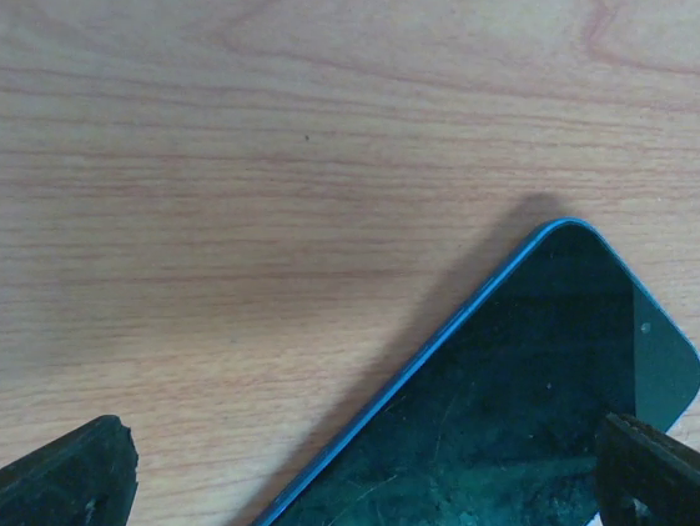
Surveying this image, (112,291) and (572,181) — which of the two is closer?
(112,291)

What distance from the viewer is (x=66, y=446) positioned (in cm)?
7.7

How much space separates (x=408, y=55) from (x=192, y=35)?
57 millimetres

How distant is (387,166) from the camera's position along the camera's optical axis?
0.436 ft

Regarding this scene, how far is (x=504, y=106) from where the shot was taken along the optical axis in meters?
0.140

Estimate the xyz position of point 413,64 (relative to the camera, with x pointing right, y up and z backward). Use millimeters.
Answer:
(18, 55, -134)

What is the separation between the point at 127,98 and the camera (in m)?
0.119

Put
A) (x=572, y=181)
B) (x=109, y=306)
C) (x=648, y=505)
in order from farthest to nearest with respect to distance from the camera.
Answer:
(x=572, y=181) → (x=109, y=306) → (x=648, y=505)

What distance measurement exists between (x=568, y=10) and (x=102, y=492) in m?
0.169

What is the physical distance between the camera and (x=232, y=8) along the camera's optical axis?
12.4 cm

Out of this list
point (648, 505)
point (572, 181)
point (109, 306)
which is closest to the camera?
point (648, 505)

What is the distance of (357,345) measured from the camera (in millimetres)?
132

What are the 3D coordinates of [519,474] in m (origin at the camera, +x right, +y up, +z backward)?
(0.046, -0.058, -0.131)

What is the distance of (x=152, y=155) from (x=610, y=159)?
0.430 ft

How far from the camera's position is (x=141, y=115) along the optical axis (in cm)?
12.0

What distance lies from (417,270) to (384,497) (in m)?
0.060

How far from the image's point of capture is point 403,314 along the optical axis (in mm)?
134

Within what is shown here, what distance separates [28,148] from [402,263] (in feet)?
0.314

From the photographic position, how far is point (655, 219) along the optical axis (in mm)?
151

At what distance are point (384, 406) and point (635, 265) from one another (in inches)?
3.58

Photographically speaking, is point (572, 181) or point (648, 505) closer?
point (648, 505)

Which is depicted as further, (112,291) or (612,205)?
(612,205)

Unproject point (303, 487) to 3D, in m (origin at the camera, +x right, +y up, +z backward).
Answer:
(-0.012, -0.056, -0.122)
